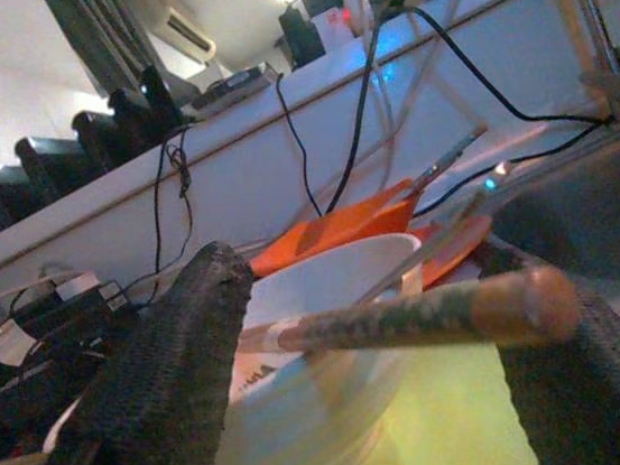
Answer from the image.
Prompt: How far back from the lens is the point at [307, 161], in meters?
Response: Maybe 0.582 m.

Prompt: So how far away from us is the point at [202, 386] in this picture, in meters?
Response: It's roughly 0.073 m from the lens.

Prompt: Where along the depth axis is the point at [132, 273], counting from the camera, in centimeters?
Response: Depth: 64.2 cm.

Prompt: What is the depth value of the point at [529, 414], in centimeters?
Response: About 7.9 cm from the camera.

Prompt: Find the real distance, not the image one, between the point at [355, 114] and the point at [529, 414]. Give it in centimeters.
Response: About 51.9 cm.

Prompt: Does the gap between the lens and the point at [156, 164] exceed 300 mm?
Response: yes

